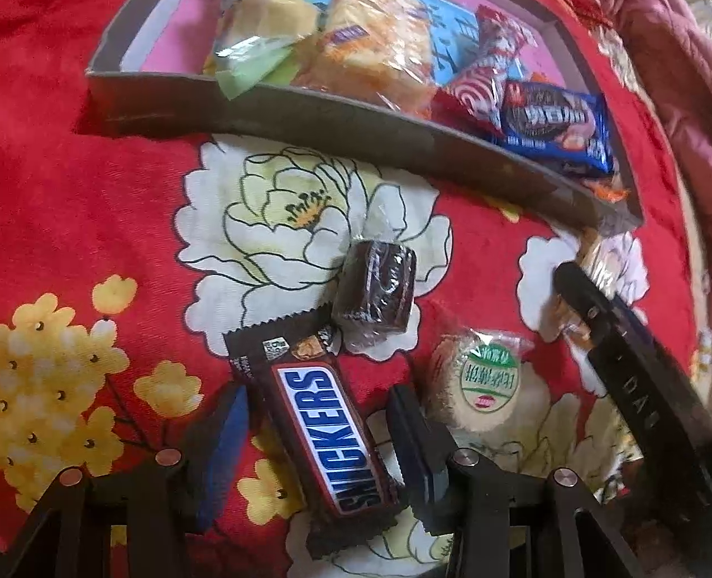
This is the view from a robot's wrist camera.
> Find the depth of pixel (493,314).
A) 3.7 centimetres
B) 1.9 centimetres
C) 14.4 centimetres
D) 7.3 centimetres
C
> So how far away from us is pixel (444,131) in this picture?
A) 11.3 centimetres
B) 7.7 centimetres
A
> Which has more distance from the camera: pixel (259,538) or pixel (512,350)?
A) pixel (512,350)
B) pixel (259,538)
A
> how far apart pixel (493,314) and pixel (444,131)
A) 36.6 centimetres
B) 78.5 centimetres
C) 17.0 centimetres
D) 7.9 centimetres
D
